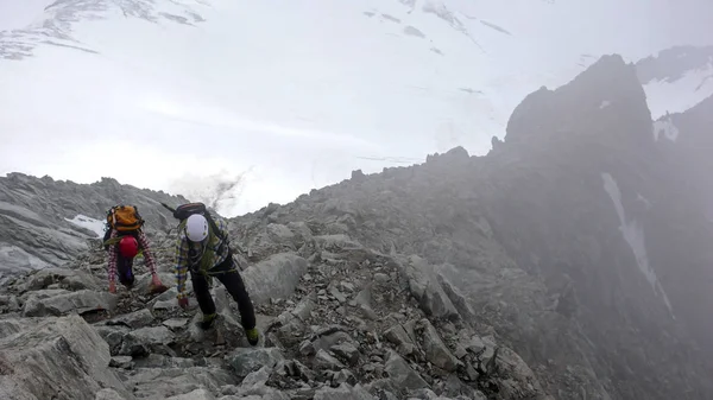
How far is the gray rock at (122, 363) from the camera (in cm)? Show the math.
Endpoints: (110, 361), (134, 363)
Actual size ≈ 31.4 cm
Size in pixels = √((134 - 110)² + (363 - 361)²) = 24 px
Focal length ≈ 450 px
Depth = focal length × actual size / size in pixels = 450 × 31.4 / 24 = 588.8 cm
